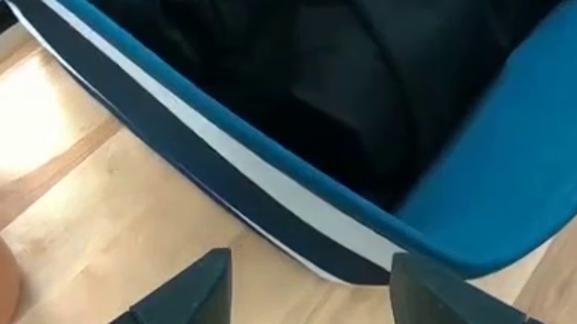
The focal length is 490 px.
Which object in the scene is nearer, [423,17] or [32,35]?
[423,17]

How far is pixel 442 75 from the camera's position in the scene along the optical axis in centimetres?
24.0

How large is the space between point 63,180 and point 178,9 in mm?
130

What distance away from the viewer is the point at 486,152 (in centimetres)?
21.6

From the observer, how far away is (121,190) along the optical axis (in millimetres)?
263

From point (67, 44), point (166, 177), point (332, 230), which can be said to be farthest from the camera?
point (166, 177)

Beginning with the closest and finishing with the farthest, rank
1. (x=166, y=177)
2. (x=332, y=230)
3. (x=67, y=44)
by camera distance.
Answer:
(x=332, y=230)
(x=67, y=44)
(x=166, y=177)

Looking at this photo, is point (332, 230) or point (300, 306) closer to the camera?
point (332, 230)

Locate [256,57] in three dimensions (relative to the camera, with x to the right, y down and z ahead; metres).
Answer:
(-0.016, -0.052, 0.251)

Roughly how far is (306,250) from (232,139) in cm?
8.6

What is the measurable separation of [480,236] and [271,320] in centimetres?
13.0

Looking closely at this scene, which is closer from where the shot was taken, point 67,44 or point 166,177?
point 67,44

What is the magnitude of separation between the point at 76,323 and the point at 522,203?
20.3 centimetres

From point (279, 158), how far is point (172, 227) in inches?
5.25

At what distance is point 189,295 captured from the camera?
80 mm

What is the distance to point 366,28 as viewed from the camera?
22.9 centimetres

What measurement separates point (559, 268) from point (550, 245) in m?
0.014

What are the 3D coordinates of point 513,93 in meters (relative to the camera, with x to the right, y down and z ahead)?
(0.109, -0.033, 0.246)

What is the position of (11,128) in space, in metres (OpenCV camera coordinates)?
(-0.155, -0.019, 0.269)

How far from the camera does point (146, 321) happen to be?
70mm

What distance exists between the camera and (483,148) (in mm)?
222

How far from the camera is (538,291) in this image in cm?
27.4

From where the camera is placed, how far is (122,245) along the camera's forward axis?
251 mm
